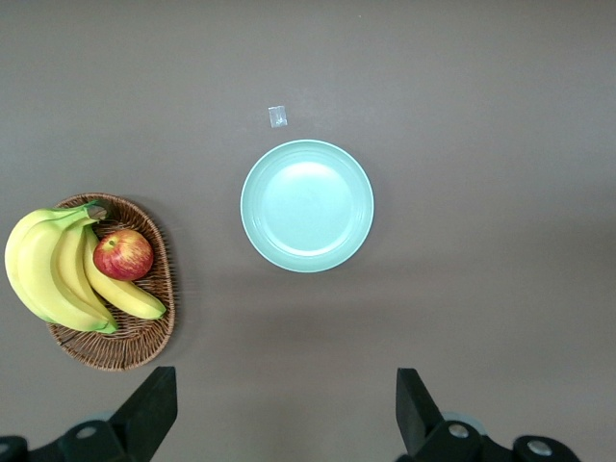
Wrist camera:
L/R offset to the plate at pixel (306, 206) from the tips?
Right 0.003 m
In the gripper frame, where vertically is the plate at pixel (306, 206) compared with the gripper's line of pointing?
Up 0.070 m
